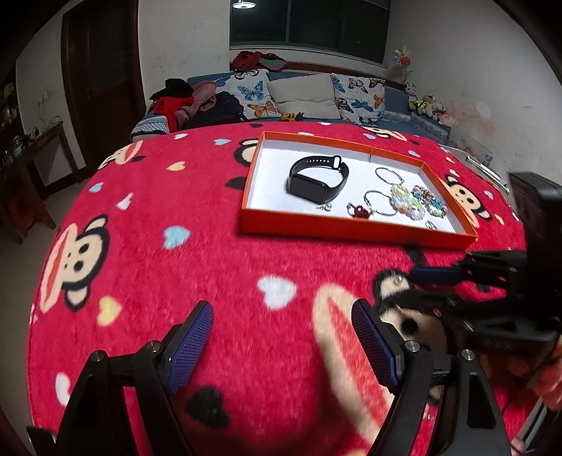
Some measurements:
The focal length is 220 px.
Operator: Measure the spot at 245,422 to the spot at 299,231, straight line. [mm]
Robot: 170 mm.
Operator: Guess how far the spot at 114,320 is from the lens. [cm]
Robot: 13.9 cm.
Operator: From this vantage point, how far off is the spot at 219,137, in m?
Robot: 0.373 m.
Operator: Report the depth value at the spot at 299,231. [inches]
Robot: 8.1 in.
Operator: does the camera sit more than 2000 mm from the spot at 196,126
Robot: No.
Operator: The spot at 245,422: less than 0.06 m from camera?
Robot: No.
